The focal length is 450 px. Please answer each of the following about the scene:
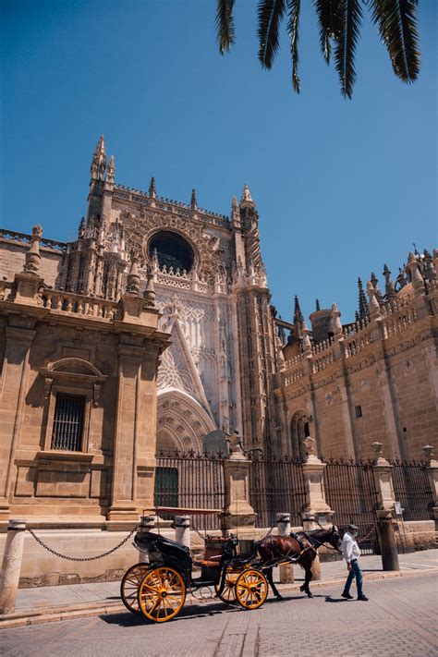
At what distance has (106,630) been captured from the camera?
224 inches

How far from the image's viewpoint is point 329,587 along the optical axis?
29.2 ft

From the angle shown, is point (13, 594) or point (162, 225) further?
point (162, 225)

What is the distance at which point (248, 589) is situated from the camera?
6.87 m

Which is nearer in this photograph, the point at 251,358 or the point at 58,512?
the point at 58,512

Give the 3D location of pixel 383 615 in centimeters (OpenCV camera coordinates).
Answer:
(219, 384, 605)

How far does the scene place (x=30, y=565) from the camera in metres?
8.62

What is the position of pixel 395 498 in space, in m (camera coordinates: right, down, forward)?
(5.95, 5.75, 15.32)

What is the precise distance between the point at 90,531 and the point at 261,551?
12.5 feet

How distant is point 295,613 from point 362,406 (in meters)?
14.7

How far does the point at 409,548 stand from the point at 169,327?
16686 millimetres

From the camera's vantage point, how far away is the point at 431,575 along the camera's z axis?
9781 millimetres

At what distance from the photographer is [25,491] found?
31.0 feet

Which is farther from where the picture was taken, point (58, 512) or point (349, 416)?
point (349, 416)

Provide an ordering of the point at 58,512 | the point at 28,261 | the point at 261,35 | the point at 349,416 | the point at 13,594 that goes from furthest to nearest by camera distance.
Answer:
the point at 349,416, the point at 28,261, the point at 58,512, the point at 261,35, the point at 13,594

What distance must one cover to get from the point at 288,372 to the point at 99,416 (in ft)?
56.1

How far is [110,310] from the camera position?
11.8 metres

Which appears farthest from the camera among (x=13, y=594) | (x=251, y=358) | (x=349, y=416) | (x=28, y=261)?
(x=251, y=358)

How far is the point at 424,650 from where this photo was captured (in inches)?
176

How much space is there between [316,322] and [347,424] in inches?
682

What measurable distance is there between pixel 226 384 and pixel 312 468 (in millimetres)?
13219

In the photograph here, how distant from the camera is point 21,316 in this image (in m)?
10.4

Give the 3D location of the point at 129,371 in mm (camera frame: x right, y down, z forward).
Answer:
(-2210, 1076, 11227)
